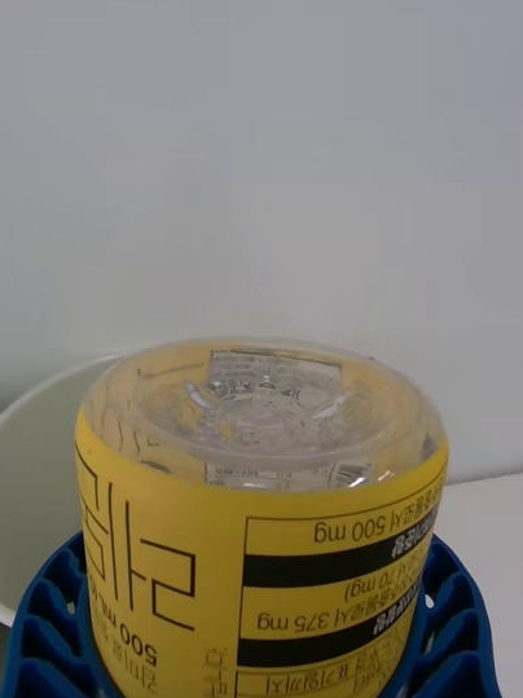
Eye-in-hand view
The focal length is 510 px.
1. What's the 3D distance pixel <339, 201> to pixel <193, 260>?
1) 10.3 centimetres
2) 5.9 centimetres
1
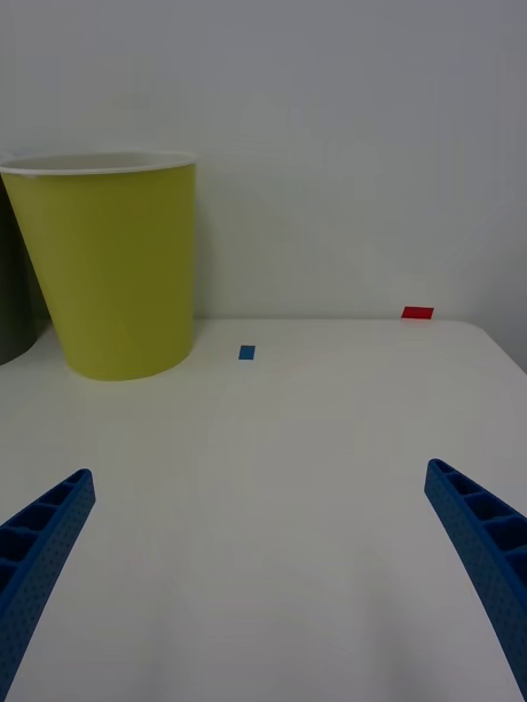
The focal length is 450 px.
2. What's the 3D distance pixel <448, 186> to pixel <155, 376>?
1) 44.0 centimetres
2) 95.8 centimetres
1
